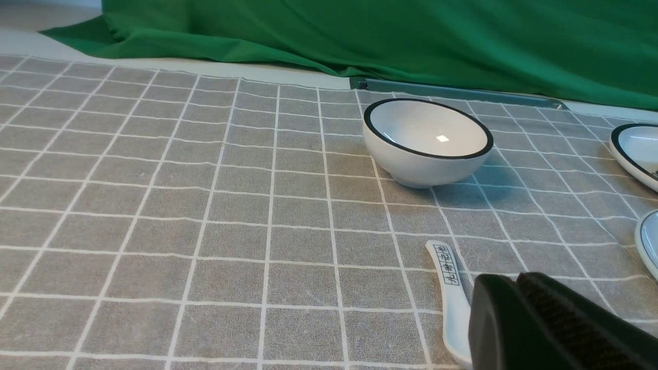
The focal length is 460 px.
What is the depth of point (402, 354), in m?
0.27
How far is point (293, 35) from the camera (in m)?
0.60
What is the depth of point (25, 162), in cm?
37.7
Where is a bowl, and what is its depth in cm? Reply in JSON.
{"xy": [428, 142], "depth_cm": 44.6}
